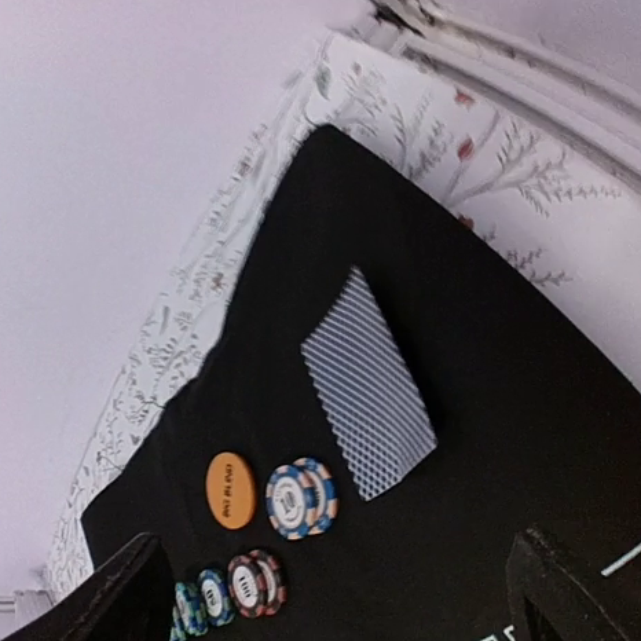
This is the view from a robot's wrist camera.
Question: Say the robot moves its gripper 85 mm forward in the direction it's pointing. Would the fingertips end up past where they'd be level with the orange button? Return JSON.
Answer: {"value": false}

Question: Hey, the gripper's getting a bit close to the chip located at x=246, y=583 — which way should it scoot sideways to back off? Return JSON.
Answer: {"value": "right"}

Question: On screen, must the orange button move down or up to reach the chip? Return JSON.
Answer: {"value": "down"}

Question: What horizontal direction in the frame should the orange button be shifted so that it lines up with the gripper? Return JSON.
Answer: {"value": "right"}

Question: Advancing 200 mm: do the gripper fingertips pass the chip? Return JSON.
Answer: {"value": true}

